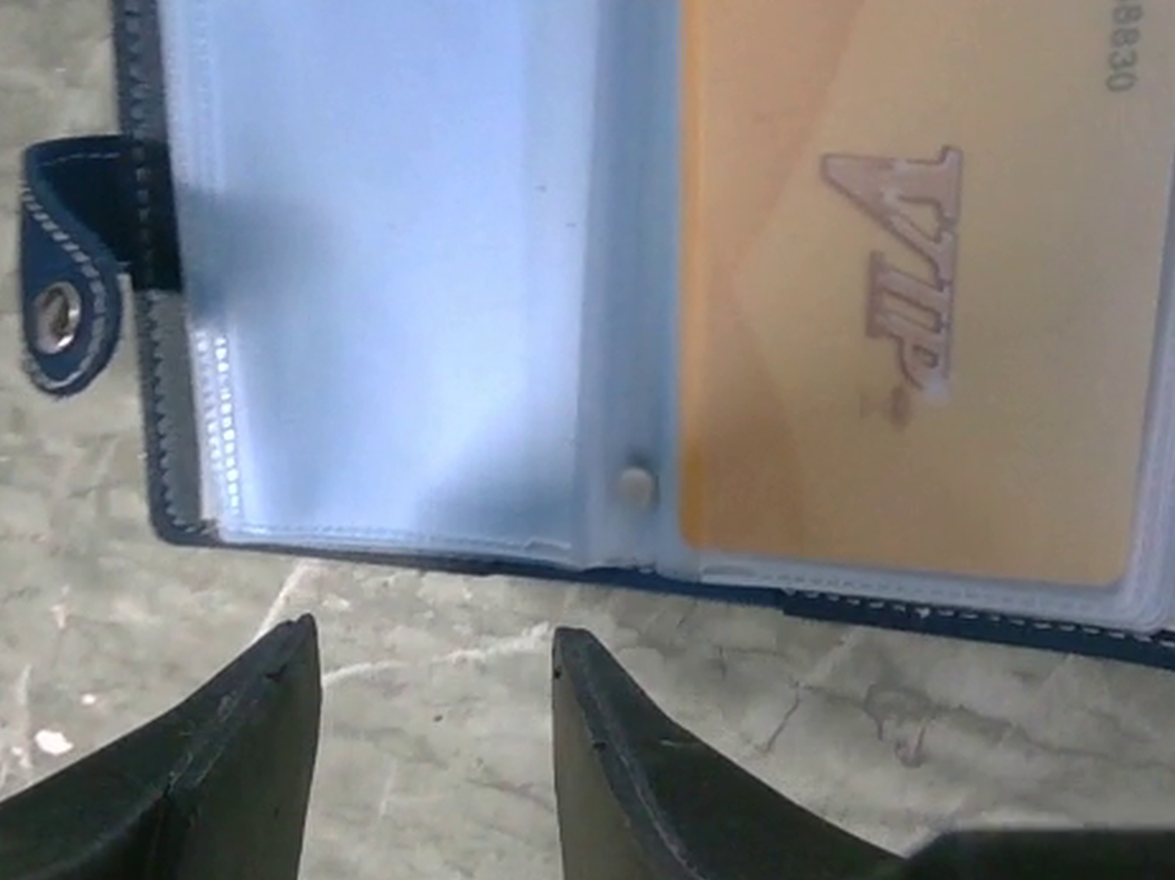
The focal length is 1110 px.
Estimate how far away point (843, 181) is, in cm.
13.5
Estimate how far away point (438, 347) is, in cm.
15.8
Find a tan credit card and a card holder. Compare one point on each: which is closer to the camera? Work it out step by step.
Tan credit card: at (934, 47), depth ≈ 12.9 cm
Card holder: at (387, 217), depth ≈ 15.5 cm
Comparison: 12.9 < 15.5
Answer: tan credit card
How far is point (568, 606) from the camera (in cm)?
17.4
